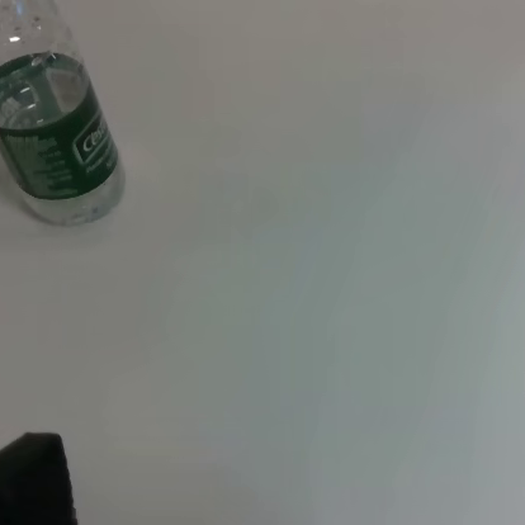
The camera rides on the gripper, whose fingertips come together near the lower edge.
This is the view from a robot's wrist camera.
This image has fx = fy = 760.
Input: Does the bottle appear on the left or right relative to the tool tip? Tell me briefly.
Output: Left, I think.
